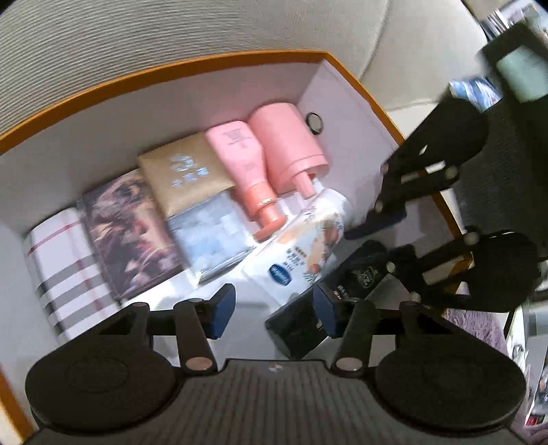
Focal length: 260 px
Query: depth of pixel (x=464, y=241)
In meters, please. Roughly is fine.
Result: The camera is separated from pixel (x=464, y=241) by 0.11 meters.
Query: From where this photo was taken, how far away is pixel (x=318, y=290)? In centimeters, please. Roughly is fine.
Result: From where the picture was taken, pixel (x=318, y=290) is about 13 centimeters away.
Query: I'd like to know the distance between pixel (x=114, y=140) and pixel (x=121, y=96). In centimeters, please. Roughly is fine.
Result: The estimated distance from pixel (x=121, y=96) to pixel (x=114, y=140) is 3 centimeters.
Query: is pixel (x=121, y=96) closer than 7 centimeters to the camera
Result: no
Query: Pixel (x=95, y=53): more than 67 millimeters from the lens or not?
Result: yes
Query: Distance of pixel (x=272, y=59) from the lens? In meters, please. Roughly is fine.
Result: From where the picture was taken, pixel (x=272, y=59) is about 0.16 meters away.
